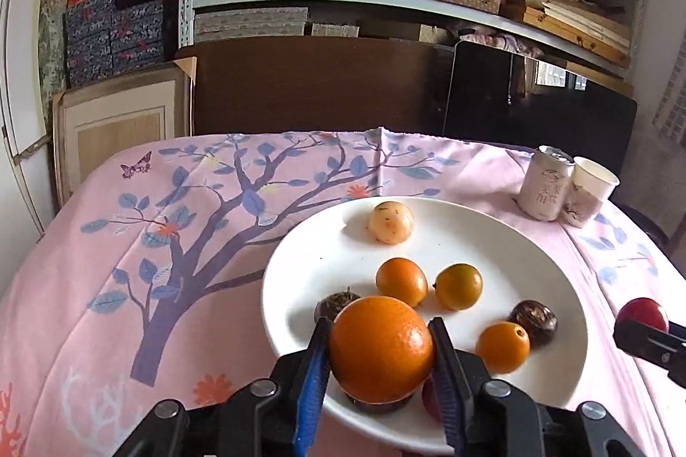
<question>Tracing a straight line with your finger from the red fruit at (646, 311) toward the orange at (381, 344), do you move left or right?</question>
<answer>left</answer>
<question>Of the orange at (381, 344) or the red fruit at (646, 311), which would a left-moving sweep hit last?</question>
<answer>the orange</answer>
